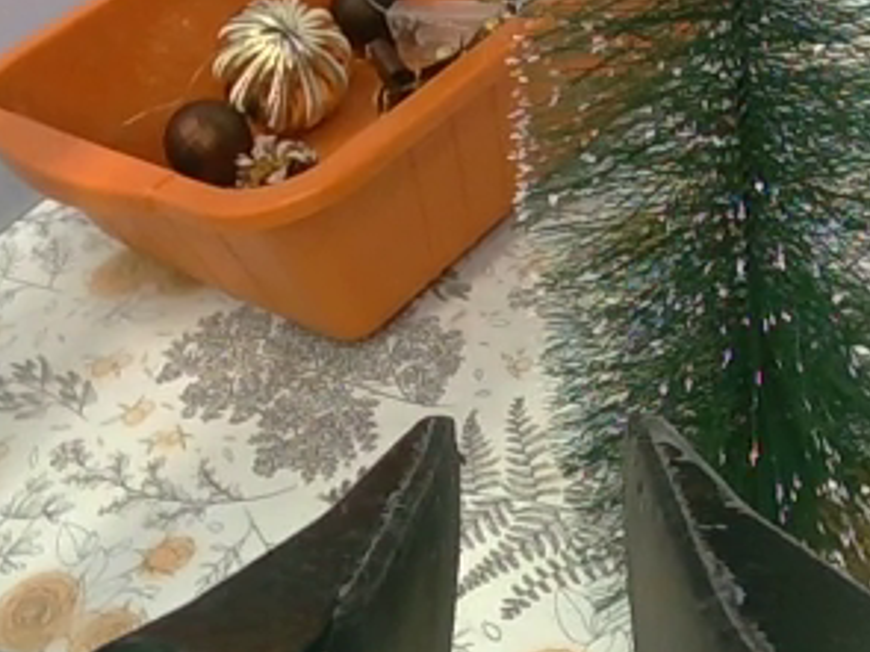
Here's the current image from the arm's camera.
Query: Suppose the image is cut down the middle and the two halves trade places. Would the gold ornament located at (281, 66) then sit in the right-hand half?
(A) no (B) yes
Result: (B)
Query: Does the left side of the frame lie nearer to the gold ornament than the right side does?
(A) no (B) yes
Result: (B)
